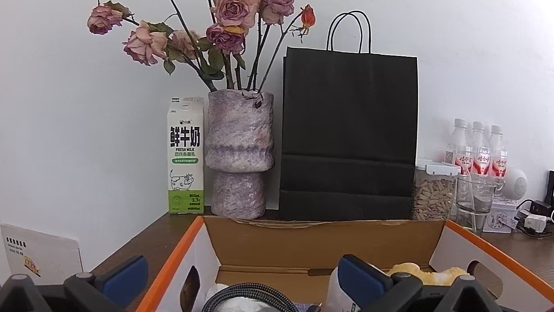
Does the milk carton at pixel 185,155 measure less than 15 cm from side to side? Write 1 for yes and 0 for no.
1
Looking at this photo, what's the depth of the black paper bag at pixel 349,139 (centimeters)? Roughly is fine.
51 cm
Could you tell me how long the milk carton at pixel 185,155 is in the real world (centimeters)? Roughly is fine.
23 cm
